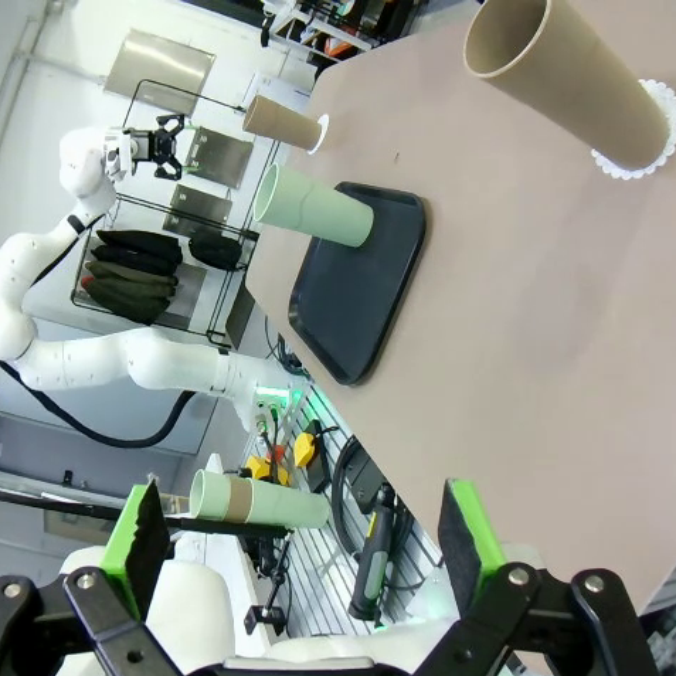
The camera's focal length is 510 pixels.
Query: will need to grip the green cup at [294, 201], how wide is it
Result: About 7.2 cm
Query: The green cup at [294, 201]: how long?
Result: About 17.3 cm
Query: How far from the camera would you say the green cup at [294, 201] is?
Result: About 66.7 cm
